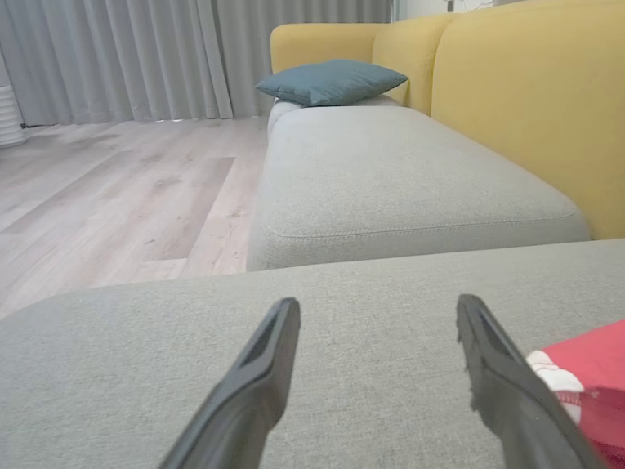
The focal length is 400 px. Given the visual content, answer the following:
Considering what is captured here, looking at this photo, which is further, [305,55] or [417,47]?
[305,55]

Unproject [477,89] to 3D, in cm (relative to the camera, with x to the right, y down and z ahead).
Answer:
(47.1, -41.8, 112.3)

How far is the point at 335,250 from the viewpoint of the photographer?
1.914ft

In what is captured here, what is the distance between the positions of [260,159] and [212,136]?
0.74 metres

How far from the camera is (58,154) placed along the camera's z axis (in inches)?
107.58

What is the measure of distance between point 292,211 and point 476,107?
0.78m

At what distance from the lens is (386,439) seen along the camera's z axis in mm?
213

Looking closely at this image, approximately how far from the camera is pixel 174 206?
68.34 inches

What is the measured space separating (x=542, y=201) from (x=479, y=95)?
59.8 cm

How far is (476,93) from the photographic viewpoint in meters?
1.13

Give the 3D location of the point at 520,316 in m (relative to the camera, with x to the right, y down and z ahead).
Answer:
(0.166, 0.065, 0.296)

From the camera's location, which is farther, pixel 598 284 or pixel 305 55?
pixel 305 55

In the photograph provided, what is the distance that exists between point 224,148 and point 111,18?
168.5 centimetres

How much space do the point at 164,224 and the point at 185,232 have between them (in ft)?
0.39

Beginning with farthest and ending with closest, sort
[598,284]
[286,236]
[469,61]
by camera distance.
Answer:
1. [469,61]
2. [286,236]
3. [598,284]

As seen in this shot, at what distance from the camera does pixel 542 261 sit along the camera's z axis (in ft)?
1.26

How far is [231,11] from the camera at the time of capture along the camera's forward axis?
344.2 cm

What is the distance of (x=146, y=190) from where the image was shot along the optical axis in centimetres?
195.5

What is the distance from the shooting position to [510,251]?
1.372ft

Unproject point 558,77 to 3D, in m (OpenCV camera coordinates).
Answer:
(0.483, -0.314, 0.747)

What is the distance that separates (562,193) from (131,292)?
2.453 ft

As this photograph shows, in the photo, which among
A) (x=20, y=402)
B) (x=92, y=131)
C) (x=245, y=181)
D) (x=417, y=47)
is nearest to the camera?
(x=20, y=402)

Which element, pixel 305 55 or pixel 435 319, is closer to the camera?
pixel 435 319
